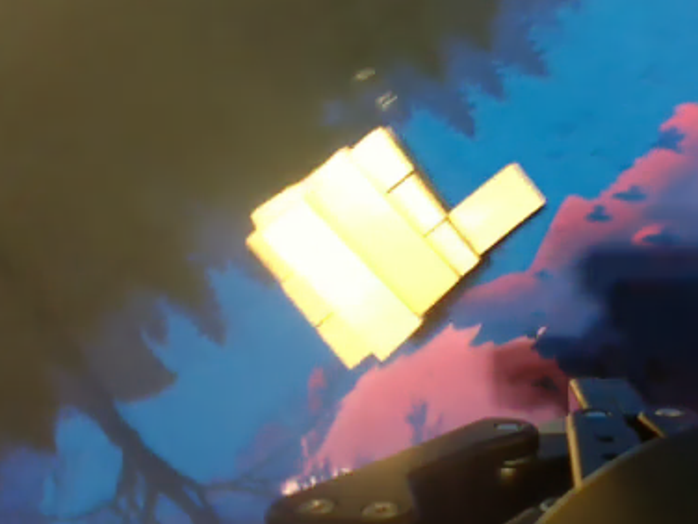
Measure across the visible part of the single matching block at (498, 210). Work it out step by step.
Physical size: about 2.6 cm
Endpoints: (479, 187), (513, 229)
Apparent size = sqrt((513 - 479)^2 + (229 - 187)^2) = 54 px
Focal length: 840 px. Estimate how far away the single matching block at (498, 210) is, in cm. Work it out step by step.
Depth = focal length * physical size / apparent size = 840 * 2.6 / 54 = 40.4 cm
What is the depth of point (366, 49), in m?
0.437
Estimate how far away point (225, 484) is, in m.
0.450
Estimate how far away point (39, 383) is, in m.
0.446
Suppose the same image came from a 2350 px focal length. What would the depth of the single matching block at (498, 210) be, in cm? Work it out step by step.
Depth = focal length * physical size / apparent size = 2350 * 2.6 / 54 = 113.1 cm
